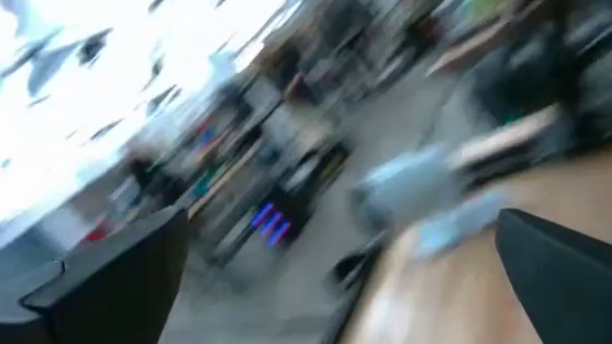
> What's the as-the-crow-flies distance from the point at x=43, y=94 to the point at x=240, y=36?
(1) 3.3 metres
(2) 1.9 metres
2
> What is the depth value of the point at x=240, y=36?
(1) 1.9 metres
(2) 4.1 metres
2
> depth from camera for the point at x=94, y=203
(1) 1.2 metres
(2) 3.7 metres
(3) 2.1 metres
2
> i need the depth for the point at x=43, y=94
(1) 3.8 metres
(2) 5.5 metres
1
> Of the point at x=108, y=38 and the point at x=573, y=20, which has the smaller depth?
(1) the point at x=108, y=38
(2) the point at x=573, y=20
2
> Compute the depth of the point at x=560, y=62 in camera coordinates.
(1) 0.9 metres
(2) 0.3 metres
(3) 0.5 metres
3
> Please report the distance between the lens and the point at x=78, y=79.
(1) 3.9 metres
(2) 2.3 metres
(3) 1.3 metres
1
